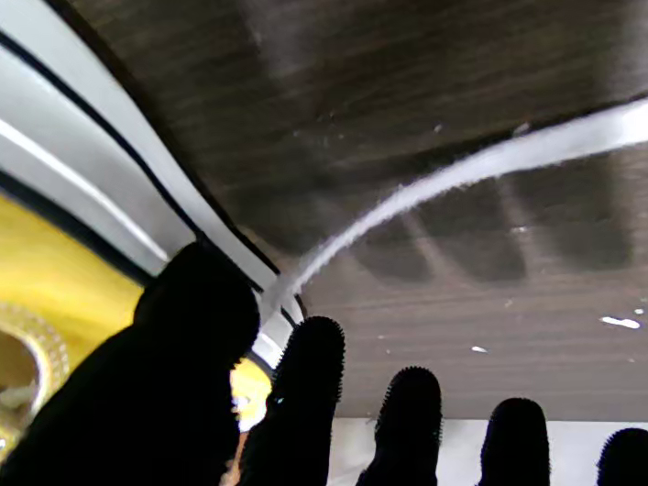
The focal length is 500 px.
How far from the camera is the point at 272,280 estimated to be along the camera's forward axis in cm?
16.2

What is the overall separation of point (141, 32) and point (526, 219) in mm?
95

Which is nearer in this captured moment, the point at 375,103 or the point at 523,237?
the point at 375,103

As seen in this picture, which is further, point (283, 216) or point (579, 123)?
point (283, 216)

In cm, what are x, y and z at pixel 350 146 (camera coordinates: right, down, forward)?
(0.6, -2.1, 11.1)

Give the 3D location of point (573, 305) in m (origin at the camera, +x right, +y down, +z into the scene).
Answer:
(0.090, 0.023, 0.173)

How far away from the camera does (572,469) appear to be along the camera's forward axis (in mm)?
337

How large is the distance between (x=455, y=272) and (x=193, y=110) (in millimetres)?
96

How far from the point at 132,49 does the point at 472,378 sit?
25.2cm

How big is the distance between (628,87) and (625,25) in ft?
0.045

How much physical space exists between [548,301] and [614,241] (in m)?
0.048

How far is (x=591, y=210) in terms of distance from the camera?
4.62 inches

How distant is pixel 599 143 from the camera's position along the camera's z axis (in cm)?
9.6

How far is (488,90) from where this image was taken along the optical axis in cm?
8.9

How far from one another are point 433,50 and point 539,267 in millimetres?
89

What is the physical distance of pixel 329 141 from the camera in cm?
11.1

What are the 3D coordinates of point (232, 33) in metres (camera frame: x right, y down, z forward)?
(-0.015, -0.034, 0.088)

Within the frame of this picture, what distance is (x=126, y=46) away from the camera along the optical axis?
3.73 inches

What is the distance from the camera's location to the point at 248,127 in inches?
4.36

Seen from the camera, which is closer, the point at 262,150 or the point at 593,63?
the point at 593,63

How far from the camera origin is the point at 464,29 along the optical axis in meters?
0.079
